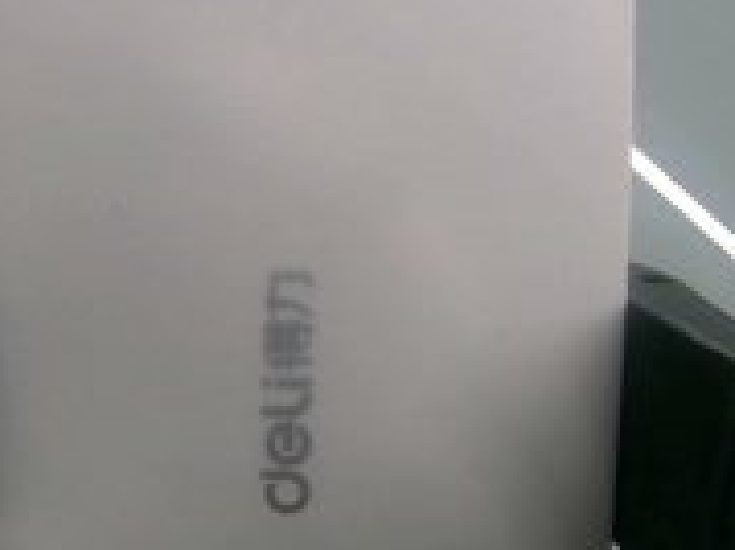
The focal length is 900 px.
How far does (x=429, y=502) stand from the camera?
90 mm

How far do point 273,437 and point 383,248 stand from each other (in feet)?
0.070

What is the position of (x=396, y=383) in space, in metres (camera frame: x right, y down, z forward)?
(0.002, 0.011, 0.089)

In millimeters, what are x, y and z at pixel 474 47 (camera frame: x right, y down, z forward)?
(10, -22, 89)

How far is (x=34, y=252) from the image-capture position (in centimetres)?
8.4

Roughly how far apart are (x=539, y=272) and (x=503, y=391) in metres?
0.012

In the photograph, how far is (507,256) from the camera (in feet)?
0.296

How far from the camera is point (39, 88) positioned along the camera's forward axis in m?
0.083

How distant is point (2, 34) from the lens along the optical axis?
0.082 meters

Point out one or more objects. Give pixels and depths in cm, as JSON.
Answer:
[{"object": "white eraser", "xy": [305, 268], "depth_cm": 8.7}]

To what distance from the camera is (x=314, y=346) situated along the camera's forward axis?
0.288ft

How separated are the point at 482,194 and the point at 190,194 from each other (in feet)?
0.092

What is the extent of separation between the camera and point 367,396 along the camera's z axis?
0.089m

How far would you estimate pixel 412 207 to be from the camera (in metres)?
0.089
